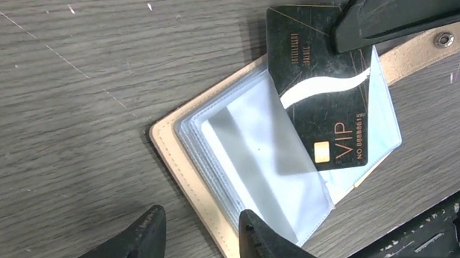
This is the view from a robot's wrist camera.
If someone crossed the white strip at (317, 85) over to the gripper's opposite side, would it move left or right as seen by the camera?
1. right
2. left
2

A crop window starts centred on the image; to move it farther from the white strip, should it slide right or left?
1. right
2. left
2

